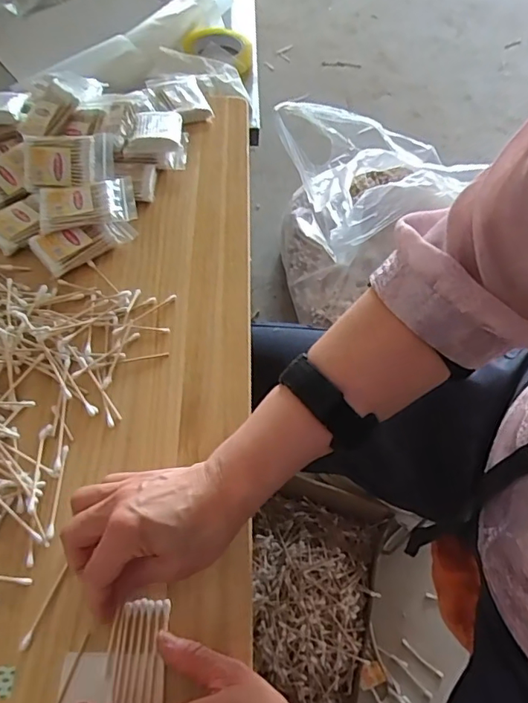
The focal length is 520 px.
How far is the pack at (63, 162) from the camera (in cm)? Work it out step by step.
Endpoints: (23, 164), (113, 159)
True size: about 9.8 cm
Size in the image = sqrt((113 - 23)^2 + (164 - 159)^2) = 90 px
Depth = focal length * true size / size in the image = 520 * 9.8 / 90 = 56.6 cm
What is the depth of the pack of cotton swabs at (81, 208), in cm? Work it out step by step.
Endpoints: (39, 212), (135, 199)
True size: about 10.1 cm
Size in the image = sqrt((135 - 39)^2 + (212 - 199)^2) = 97 px
Depth = focal length * true size / size in the image = 520 * 10.1 / 97 = 54.1 cm
